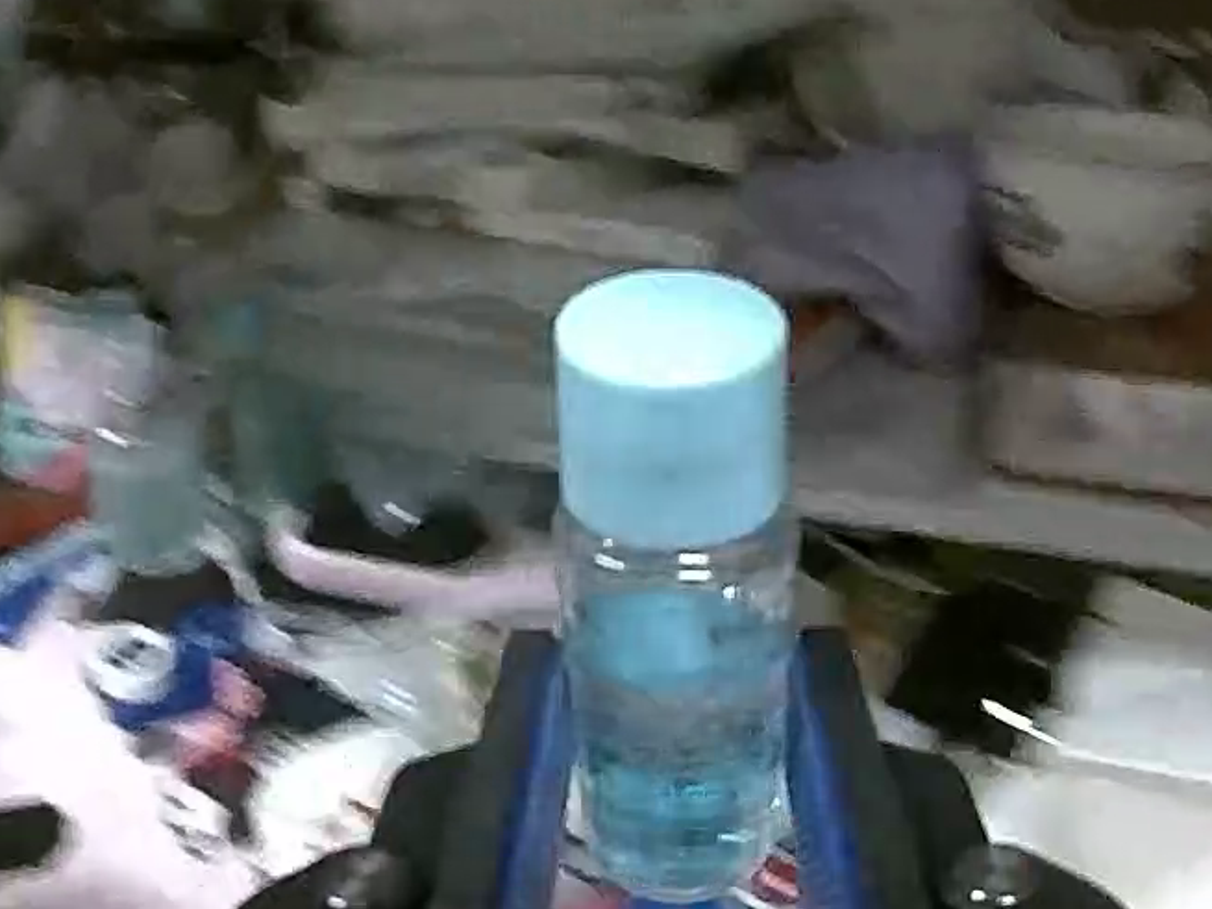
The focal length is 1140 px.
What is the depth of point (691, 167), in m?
0.521
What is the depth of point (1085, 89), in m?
0.563
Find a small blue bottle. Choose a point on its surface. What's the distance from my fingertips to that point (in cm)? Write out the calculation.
Where the fingertips would meet: pixel (687, 678), depth ≈ 12.9 cm
Small blue bottle: pixel (672, 367), depth ≈ 9.3 cm
Forward = object depth − fingertip depth = 9.3 − 12.9 = -3.6 cm
Right of the fingertips ≈ -0.2 cm
Down from the fingertips ≈ -3.6 cm
Straight-line distance = √(forward² + right² + down²) = √((-3.6)² + (-0.2)² + (-3.6)²) = 5.1 cm
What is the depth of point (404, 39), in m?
0.579
